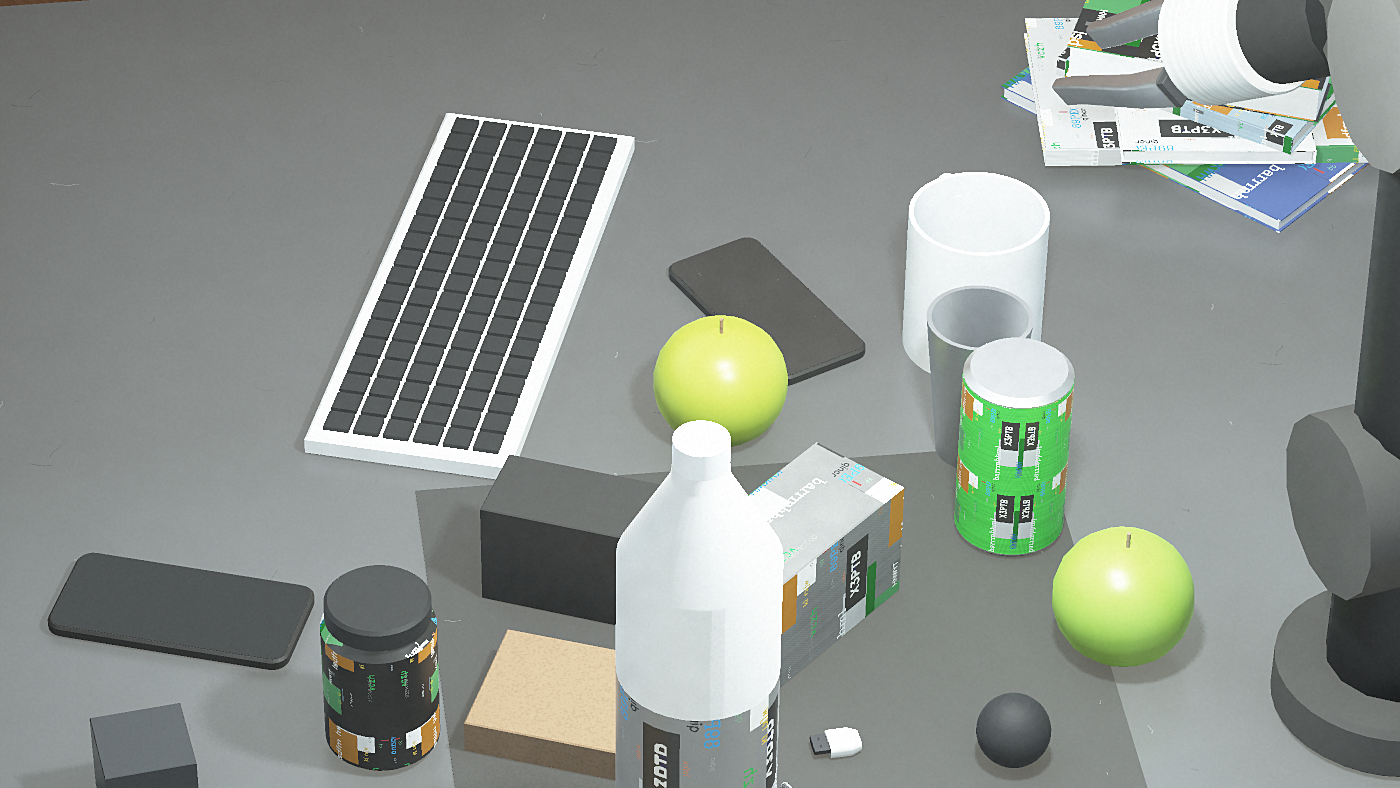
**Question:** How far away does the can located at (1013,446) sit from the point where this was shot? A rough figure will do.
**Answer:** About 2.7m from the camera.

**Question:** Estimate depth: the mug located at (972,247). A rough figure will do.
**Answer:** Roughly 2.9m.

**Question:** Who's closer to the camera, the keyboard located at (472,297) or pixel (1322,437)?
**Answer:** It's pixel (1322,437).

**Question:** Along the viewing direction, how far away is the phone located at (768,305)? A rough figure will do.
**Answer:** It's roughly 3.0m from the lens.

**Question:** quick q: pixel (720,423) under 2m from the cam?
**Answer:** no

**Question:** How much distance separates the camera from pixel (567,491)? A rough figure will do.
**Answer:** Somewhere near 2.7m.

